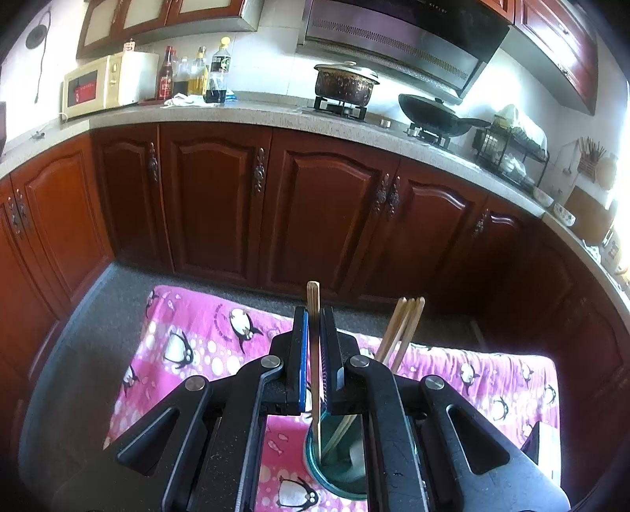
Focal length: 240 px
For the log: distance between the surface at (133, 150) and the surface at (188, 266)?
[1] 34.4 cm
[2] 55.4 cm
[3] 89.2 cm
[4] 21.4 cm

2

Of the surface at (450, 153) and the surface at (133, 150), which has the smaller depth?
[1] the surface at (133, 150)
[2] the surface at (450, 153)

1

Is the surface at (471, 310) further back in the scene than the surface at (465, 227)?
[1] No
[2] Yes

2

